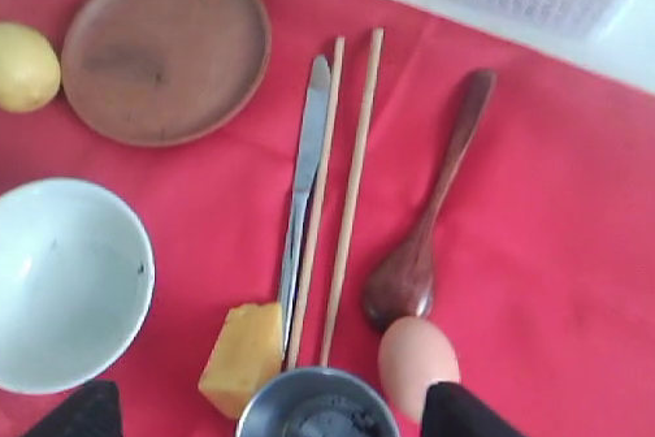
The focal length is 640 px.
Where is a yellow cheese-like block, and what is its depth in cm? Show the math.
Location: (247, 355)
Edge pixels: (224, 413), (270, 303)
Apparent size = sqrt((270 - 224)^2 + (413 - 303)^2) = 119 px
Physical size: about 7.0 cm
Depth = focal length * physical size / apparent size = 640 * 7.0 / 119 = 37.6 cm
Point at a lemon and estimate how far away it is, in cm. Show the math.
Location: (13, 60)
Edge pixels: (0, 22), (29, 111)
Apparent size = sqrt((29 - 0)^2 + (111 - 22)^2) = 94 px
Physical size: about 6.1 cm
Depth = focal length * physical size / apparent size = 640 * 6.1 / 94 = 41.5 cm
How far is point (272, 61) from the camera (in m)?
0.44
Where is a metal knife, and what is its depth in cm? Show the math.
Location: (316, 108)
Edge pixels: (283, 321), (323, 57)
Apparent size = sqrt((323 - 283)^2 + (321 - 57)^2) = 267 px
Physical size: about 17.9 cm
Depth = focal length * physical size / apparent size = 640 * 17.9 / 267 = 42.9 cm
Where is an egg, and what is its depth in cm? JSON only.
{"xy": [417, 358], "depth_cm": 33.7}
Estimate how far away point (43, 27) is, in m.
0.47
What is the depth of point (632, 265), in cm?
36.3
